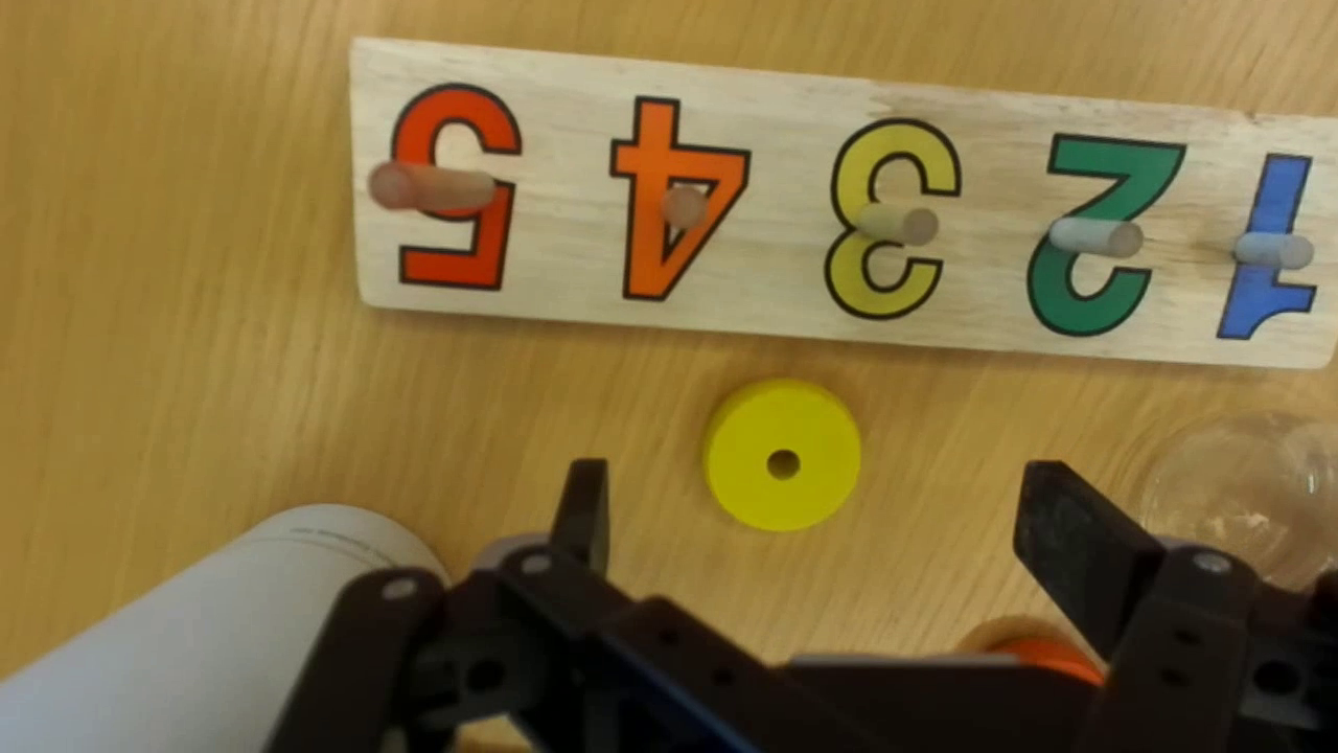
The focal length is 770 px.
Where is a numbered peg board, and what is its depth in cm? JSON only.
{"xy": [592, 132], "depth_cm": 15.5}
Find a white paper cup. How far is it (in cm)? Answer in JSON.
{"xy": [174, 678], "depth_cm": 12.6}
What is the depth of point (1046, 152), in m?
0.159
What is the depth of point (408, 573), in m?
0.107
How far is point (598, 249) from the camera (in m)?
0.161
